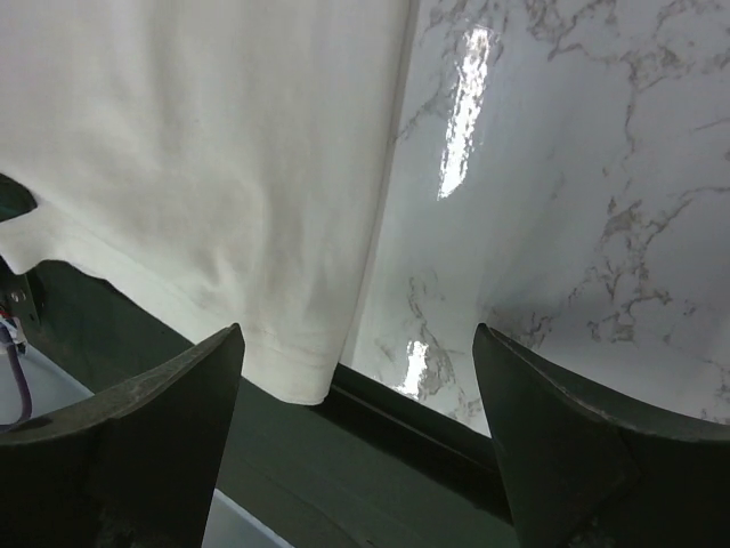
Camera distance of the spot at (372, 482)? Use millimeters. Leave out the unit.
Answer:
209
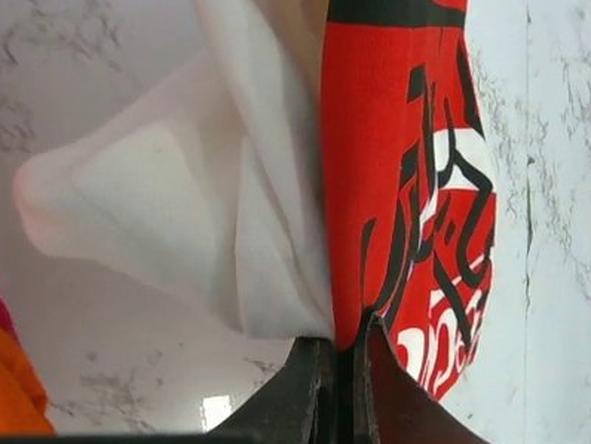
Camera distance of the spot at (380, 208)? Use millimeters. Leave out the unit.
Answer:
122
